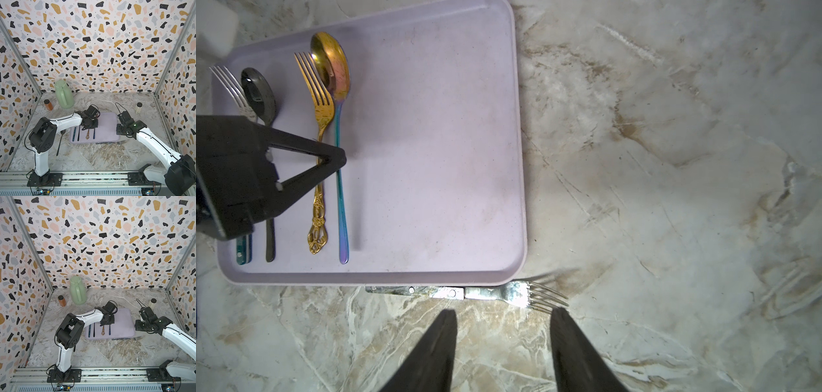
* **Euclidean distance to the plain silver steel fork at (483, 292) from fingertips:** 13.9 cm
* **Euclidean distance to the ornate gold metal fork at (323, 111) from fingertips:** 29.5 cm
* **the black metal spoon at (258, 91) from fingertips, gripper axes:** Left: 28.1 cm, up: 7.5 cm, forward: 20.5 cm
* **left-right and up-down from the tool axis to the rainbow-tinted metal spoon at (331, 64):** Left: 16.7 cm, up: 9.8 cm
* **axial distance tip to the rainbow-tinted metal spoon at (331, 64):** 17.5 cm
